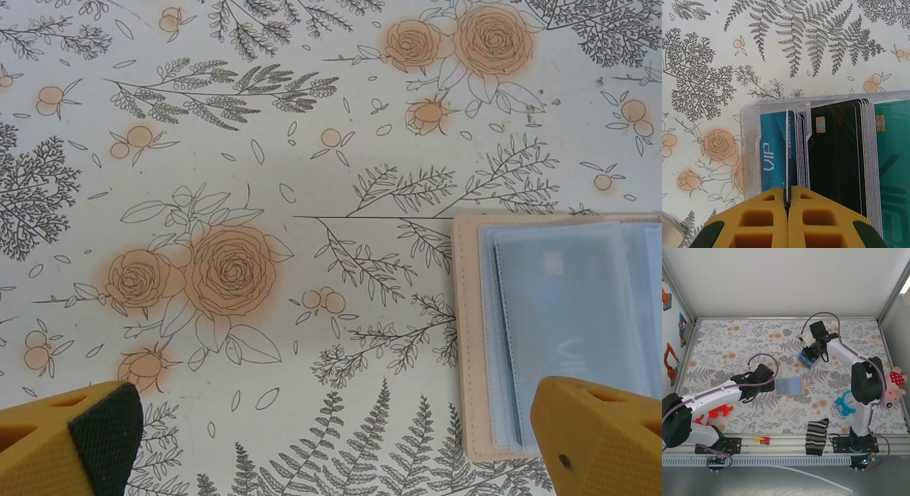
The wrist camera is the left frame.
[request] Determine whether the gripper is lined up with the bluish card at pixel (553, 300) to a tolerance of 4 centimeters. Write 1 for yes and 0 for no.
[reply] 0
[request] how much further forward from the fingertips to the bluish card at pixel (553, 300)
I need it in cm. Digits only.
[reply] 8.8
[request] What vertical jog, in the gripper's frame, puts the fingertips in line with the flowered cloth at pixel (229, 155)? I need it in cm. Digits only. Use signs: + is down.
[reply] -2.9
[request] Is the flowered cloth at pixel (229, 155) leftwards compared to the claw? Write 1 for yes and 0 for no.
[reply] 1
[request] Tell me whether the jaws would still fall short of the flowered cloth at pixel (229, 155) once pushed 27 centimeters along their axis. Write 1 for yes and 0 for no.
[reply] 0
